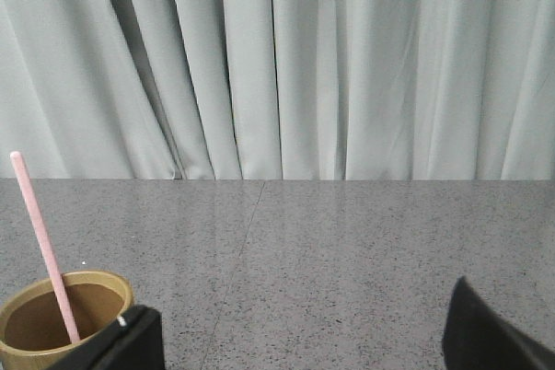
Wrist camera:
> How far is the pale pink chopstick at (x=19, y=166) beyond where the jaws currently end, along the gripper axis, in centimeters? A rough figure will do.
19 centimeters
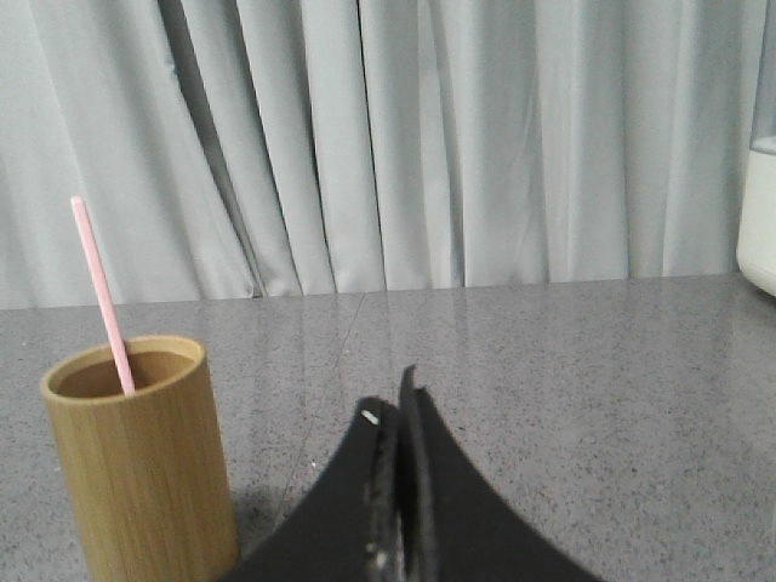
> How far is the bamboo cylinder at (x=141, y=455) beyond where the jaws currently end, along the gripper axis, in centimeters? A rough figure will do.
14 centimeters
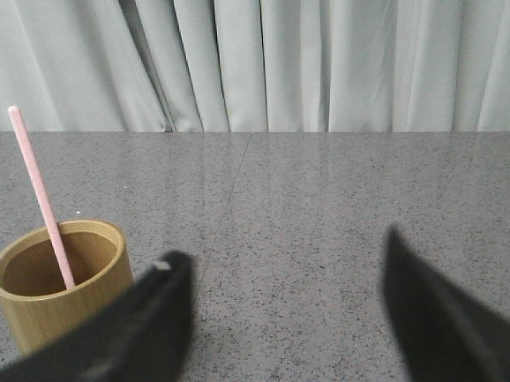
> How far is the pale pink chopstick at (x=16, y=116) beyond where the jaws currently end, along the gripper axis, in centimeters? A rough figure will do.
19 centimeters
